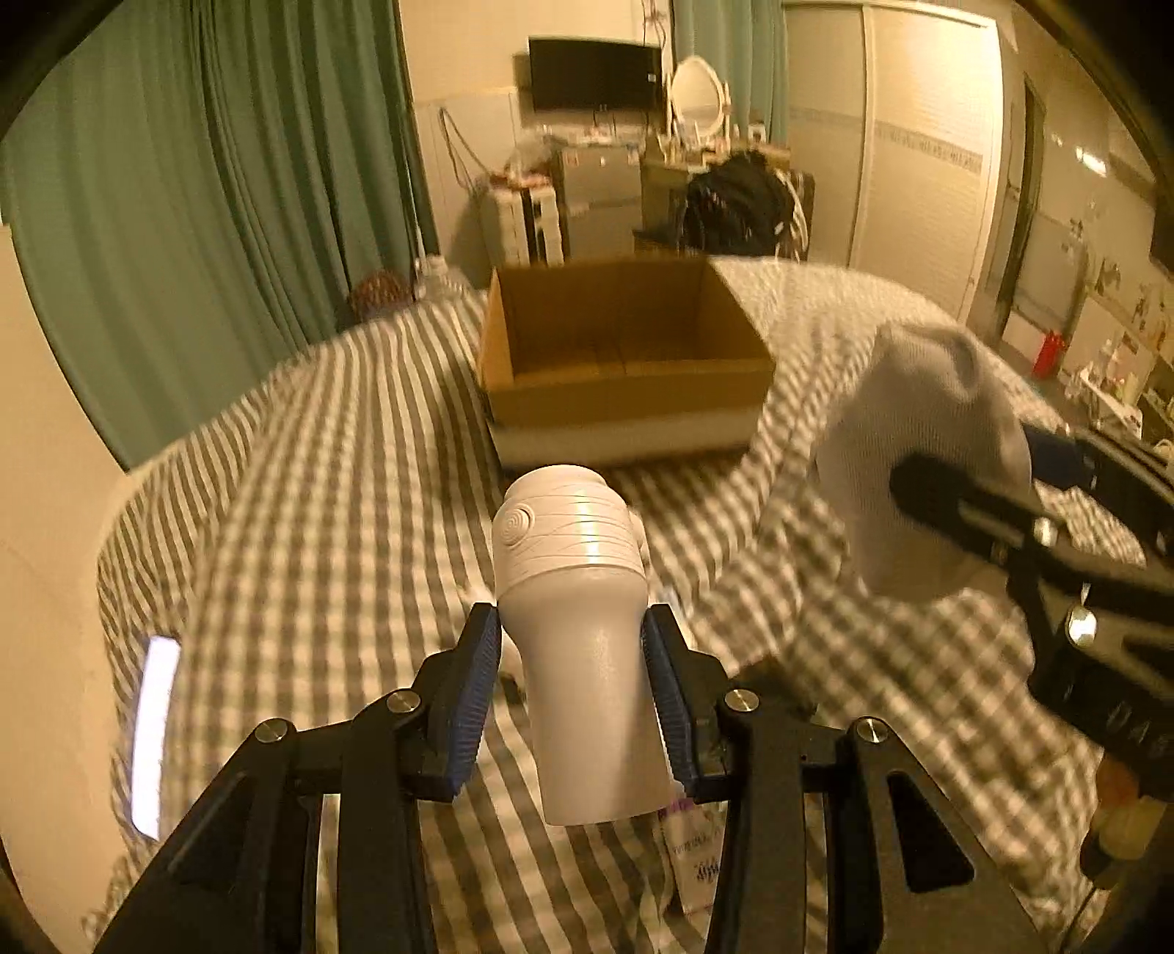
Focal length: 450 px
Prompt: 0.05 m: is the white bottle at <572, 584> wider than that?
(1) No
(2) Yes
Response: (1)

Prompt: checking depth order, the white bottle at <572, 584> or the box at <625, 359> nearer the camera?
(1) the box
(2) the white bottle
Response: (2)

